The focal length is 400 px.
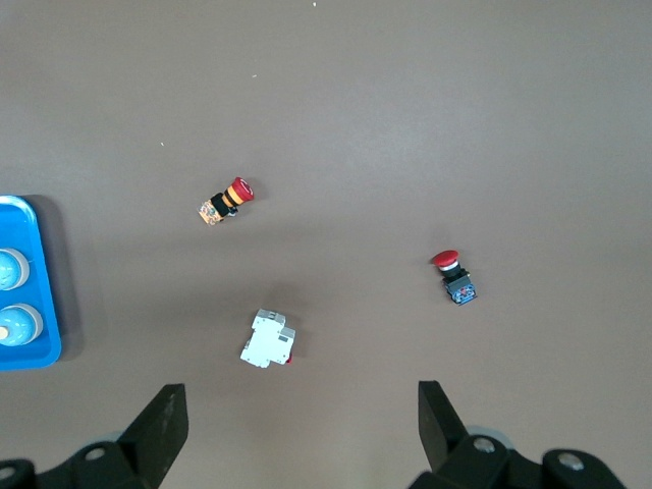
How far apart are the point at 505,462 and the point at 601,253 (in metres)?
0.626

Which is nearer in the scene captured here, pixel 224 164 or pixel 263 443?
pixel 224 164

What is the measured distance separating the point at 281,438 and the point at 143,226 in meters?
0.410

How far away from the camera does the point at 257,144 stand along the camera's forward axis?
1.881ft

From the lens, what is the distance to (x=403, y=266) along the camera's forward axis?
0.604 m

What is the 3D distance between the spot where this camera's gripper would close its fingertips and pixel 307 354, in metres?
0.479

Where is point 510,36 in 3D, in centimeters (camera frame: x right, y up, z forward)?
(25.5, 29.4, 54.7)

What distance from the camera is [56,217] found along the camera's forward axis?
0.592m

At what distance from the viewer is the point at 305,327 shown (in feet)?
2.039

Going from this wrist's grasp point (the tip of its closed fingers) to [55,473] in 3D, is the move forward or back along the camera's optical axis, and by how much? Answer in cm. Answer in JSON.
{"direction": "back", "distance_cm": 6.0}

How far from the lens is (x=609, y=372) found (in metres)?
0.632

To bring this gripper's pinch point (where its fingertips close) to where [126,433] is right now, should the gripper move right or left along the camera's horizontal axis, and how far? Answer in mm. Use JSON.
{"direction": "left", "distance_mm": 49}

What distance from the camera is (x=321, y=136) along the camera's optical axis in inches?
22.48

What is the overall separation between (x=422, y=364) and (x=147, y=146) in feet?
1.764

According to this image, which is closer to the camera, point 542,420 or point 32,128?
point 32,128

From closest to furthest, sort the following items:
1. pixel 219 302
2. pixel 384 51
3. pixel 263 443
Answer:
pixel 384 51 → pixel 219 302 → pixel 263 443

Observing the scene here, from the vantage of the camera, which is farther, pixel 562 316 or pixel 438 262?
pixel 562 316

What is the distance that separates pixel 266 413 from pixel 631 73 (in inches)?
29.50

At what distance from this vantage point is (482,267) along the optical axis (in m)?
0.603

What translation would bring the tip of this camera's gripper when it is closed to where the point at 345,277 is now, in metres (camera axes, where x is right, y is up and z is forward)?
(0.038, 0.011, 0.443)

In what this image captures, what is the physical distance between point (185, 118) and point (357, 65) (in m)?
0.257

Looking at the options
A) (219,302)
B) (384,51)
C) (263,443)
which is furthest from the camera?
(263,443)

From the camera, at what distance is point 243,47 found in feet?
1.806

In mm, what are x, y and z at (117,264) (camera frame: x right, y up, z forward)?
(-325, -28, 605)

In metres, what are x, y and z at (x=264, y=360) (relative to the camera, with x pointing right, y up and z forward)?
(-0.096, -0.171, 0.590)

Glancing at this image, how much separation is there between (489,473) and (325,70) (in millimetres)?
554

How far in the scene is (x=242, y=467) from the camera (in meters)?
0.665
